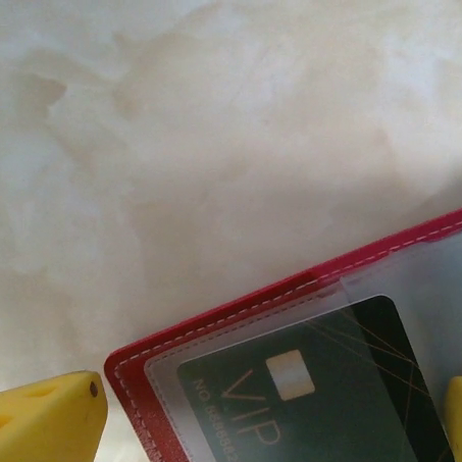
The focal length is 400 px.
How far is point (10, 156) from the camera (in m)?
0.10
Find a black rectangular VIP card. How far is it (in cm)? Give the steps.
Location: (316, 403)
Edge pixels: (216, 460), (426, 389)
Apparent span = √((426 − 216)² + (460 − 389)²) = 222 px
Real span ≈ 5.5 cm
Depth = focal length × real span ÷ apparent span = 400 × 5.5 ÷ 222 = 9.9 cm
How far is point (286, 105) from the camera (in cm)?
9.1
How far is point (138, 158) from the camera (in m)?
0.10
